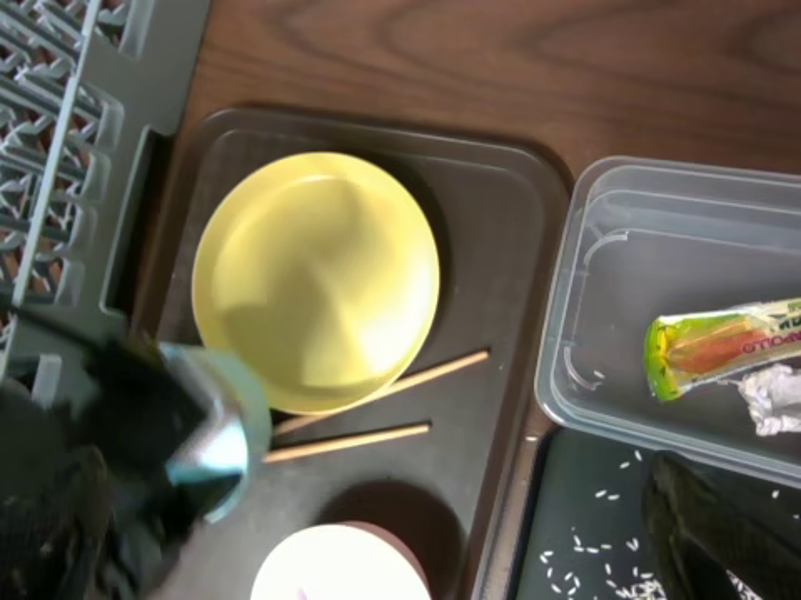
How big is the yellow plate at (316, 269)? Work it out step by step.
True span ≈ 18.4 cm
Edges: (229, 194), (408, 364)
Span in pixels = √((408 - 229)² + (364 - 194)²) = 247 px
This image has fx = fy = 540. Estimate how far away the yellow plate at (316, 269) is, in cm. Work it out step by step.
Depth = focal length × true span / span in pixels = 540 × 18.4 / 247 = 40.2 cm
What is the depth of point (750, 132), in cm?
33.7
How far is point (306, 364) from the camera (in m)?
0.396
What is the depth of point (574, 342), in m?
0.347
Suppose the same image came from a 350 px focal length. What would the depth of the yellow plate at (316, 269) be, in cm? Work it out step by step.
Depth = focal length × true span / span in pixels = 350 × 18.4 / 247 = 26.1 cm
